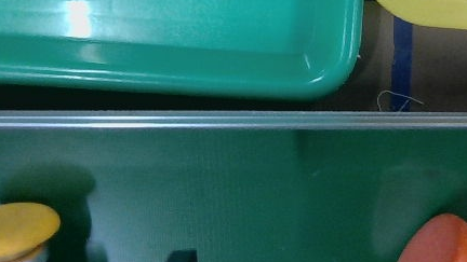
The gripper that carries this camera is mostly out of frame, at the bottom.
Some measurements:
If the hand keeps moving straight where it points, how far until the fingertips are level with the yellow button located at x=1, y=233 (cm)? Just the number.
2.7

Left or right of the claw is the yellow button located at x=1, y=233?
left

